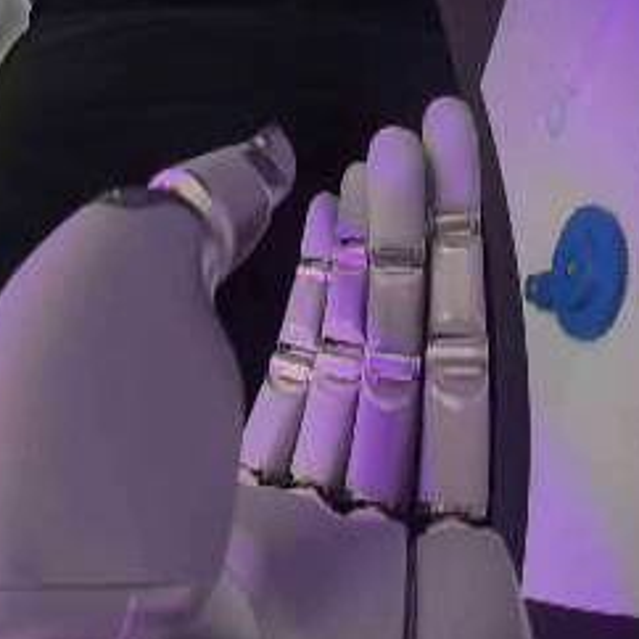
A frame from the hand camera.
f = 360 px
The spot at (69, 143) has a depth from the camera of 0.593 metres.
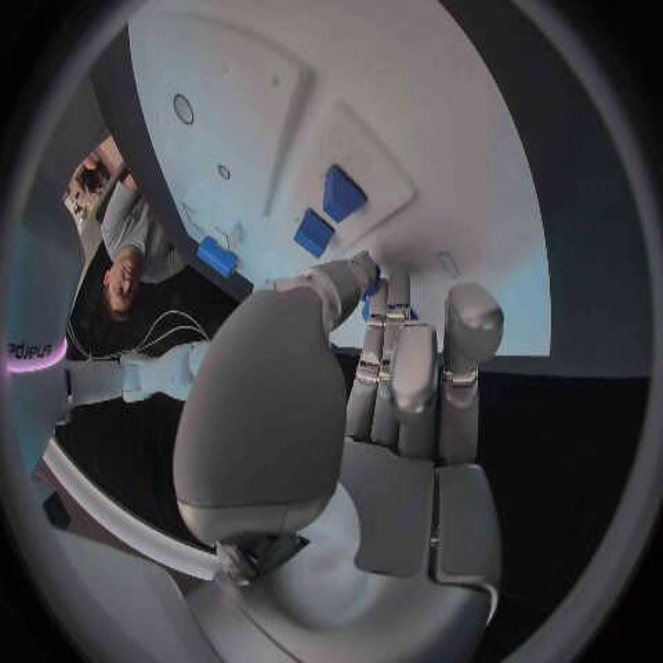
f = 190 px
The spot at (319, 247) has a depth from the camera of 0.116 metres.
